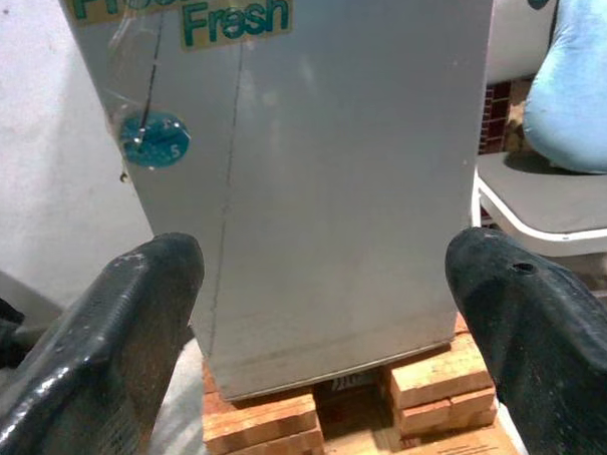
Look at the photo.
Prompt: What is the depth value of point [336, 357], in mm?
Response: about 719 millimeters

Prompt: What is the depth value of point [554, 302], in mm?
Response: about 66 millimeters

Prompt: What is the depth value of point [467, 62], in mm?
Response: about 491 millimeters

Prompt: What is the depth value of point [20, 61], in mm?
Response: about 797 millimeters

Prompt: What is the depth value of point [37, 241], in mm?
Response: about 997 millimeters

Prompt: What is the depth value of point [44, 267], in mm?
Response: about 1041 millimeters

